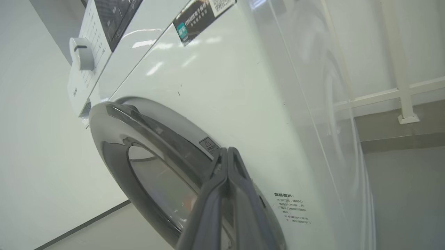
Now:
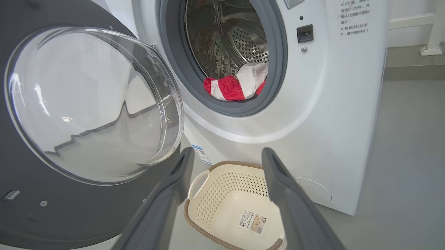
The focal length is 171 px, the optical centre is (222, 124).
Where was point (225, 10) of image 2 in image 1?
hidden
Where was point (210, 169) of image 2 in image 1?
out of view
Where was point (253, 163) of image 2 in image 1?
out of view
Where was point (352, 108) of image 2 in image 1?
out of view
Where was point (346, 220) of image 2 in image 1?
out of view
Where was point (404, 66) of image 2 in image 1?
[386, 135]
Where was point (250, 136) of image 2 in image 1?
out of view
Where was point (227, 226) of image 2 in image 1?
out of view
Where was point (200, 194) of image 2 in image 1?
out of view
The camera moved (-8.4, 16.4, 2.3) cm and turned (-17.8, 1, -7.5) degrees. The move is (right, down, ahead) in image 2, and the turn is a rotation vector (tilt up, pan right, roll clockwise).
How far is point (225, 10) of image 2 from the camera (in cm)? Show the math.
Match in image 1: hidden, so can't triangulate
Depth ≈ 57.2 cm
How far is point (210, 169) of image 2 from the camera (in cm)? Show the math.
Match in image 1: out of view, so can't triangulate
Depth ≈ 55.2 cm
